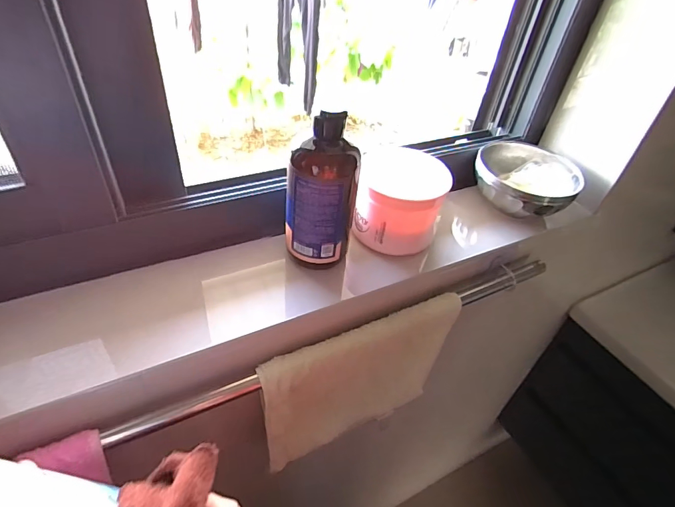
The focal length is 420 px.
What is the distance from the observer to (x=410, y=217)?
0.46 metres

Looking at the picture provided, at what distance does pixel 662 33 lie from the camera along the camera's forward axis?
492 mm

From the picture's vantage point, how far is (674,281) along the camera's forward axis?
0.88m

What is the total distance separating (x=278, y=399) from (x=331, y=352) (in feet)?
0.23

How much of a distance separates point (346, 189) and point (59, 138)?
242mm

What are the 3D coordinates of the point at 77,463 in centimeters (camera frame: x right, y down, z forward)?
(-20.7, 16.7, 33.2)

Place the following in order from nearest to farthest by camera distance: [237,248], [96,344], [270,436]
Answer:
[270,436], [96,344], [237,248]

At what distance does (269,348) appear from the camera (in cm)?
41.2

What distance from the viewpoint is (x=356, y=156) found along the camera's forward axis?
0.39 metres

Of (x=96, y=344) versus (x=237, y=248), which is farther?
(x=237, y=248)

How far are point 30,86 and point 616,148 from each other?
0.64m

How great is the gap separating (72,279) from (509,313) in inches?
33.89

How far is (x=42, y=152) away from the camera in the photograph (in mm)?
339

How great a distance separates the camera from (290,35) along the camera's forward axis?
8.100 ft

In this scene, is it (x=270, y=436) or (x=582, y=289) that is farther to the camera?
(x=582, y=289)

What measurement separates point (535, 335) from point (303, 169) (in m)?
0.77

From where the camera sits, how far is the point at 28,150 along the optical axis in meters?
0.33

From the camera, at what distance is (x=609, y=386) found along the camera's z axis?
81.0cm

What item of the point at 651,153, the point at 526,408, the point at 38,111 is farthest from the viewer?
the point at 526,408

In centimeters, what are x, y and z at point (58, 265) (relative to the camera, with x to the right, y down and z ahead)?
(-28.2, 1.2, 42.1)

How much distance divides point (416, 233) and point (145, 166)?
300 mm

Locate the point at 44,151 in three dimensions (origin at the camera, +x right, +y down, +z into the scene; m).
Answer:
(-0.238, -0.083, 0.339)

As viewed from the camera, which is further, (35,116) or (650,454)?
(650,454)
